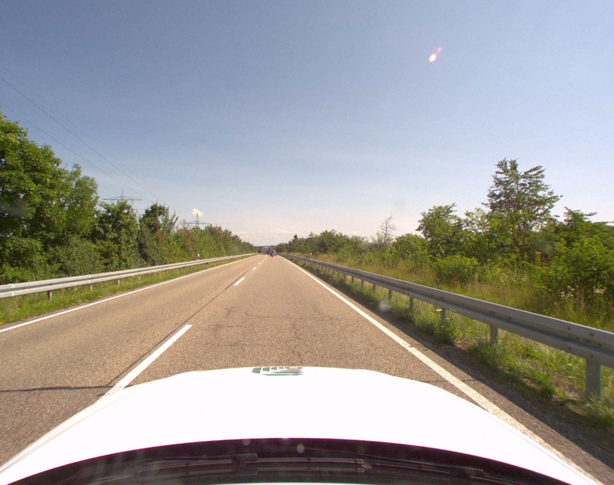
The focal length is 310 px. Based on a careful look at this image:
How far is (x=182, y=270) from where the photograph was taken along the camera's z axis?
19924 mm

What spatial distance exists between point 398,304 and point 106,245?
17723mm

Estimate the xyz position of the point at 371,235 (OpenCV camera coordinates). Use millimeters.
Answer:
(7325, -774, 38263)

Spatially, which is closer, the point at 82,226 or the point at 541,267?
the point at 541,267

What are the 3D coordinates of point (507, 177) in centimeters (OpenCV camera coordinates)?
(1203, -391, 2071)

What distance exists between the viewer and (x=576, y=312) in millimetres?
7408

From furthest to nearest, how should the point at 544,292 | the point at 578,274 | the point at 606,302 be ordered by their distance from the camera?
the point at 544,292
the point at 578,274
the point at 606,302

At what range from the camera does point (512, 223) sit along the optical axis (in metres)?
16.1

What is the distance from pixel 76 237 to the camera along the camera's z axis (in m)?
15.4

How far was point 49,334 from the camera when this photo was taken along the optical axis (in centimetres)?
547

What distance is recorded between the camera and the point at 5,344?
487 centimetres

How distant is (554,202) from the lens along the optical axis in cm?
1835

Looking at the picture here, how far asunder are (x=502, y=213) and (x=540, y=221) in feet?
6.90

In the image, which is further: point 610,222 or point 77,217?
point 77,217

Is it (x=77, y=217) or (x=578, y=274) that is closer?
(x=578, y=274)

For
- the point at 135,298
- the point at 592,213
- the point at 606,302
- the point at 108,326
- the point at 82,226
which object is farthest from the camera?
the point at 592,213

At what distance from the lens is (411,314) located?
653 centimetres

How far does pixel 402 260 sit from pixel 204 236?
119 feet

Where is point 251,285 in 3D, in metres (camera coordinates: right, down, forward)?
(-2.51, 1.86, 13.54)

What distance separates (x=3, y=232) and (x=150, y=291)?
633 centimetres

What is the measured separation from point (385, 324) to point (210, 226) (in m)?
56.0

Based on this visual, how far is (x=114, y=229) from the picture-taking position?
20483 mm

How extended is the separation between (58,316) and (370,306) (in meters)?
7.84
